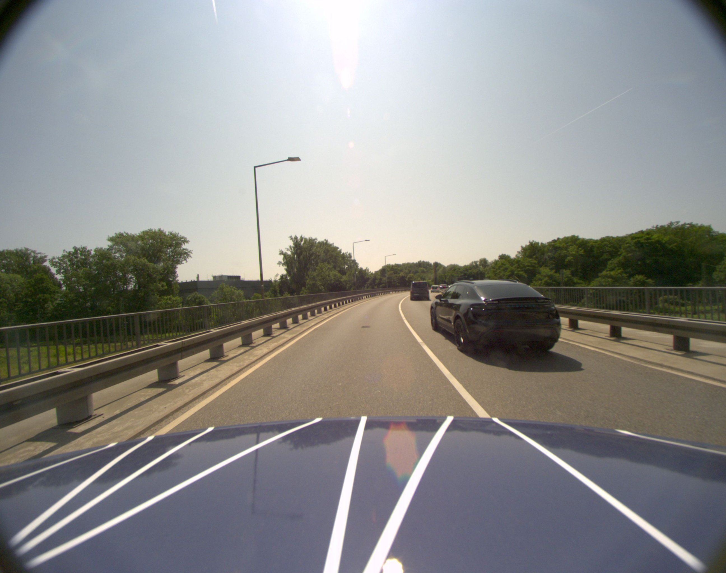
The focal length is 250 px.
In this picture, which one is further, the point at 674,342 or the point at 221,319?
the point at 221,319

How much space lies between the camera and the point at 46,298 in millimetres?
78815

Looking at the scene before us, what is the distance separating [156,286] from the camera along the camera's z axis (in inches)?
3145

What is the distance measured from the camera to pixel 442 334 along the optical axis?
733cm

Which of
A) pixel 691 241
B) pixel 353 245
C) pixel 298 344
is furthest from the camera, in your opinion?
pixel 691 241

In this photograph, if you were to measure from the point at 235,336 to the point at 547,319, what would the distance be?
19.7 feet

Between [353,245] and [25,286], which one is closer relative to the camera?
[353,245]

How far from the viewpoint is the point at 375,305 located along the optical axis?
71.4 feet

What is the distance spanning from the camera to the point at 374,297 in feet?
115

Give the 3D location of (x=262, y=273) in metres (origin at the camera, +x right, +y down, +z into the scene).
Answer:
(-5.69, -0.86, 14.22)

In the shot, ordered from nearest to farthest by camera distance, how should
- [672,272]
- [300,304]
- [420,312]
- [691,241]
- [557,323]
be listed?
[557,323] < [420,312] < [300,304] < [672,272] < [691,241]

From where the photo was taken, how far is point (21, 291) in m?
78.8

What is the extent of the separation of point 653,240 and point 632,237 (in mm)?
4352

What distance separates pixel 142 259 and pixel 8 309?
4716cm

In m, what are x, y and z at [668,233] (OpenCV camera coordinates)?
(91.48, -16.71, 76.78)

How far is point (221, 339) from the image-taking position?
5222 mm

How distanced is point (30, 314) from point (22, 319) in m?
2.54

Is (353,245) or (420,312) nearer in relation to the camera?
(420,312)

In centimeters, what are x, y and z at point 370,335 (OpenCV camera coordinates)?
(23, 158, 881)

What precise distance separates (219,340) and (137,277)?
98201 mm

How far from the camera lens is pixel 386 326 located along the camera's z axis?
34.8 ft

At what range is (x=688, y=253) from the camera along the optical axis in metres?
78.1

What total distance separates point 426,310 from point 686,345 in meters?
12.1
